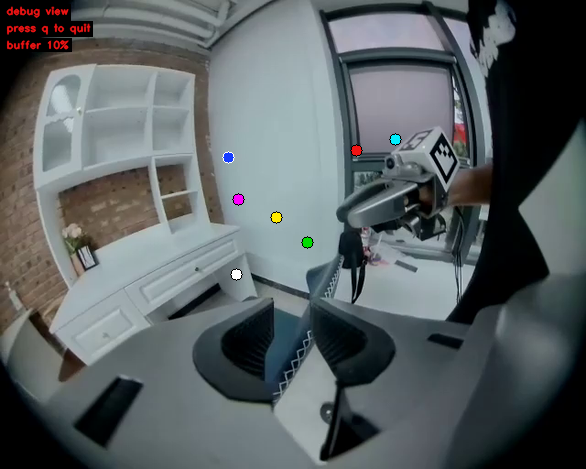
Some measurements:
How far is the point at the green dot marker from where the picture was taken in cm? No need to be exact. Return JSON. {"value_cm": 94}
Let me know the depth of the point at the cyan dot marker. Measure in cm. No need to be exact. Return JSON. {"value_cm": 75}
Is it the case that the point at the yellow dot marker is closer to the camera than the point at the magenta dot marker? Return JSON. {"value": true}
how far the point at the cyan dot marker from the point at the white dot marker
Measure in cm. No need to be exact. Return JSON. {"value_cm": 153}
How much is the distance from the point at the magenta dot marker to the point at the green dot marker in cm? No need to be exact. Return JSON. {"value_cm": 72}
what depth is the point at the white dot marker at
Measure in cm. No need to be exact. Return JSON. {"value_cm": 96}
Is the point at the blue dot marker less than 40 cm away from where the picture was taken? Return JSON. {"value": false}
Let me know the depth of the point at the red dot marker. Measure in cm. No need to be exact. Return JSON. {"value_cm": 82}
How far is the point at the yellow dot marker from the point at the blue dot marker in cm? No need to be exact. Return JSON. {"value_cm": 70}
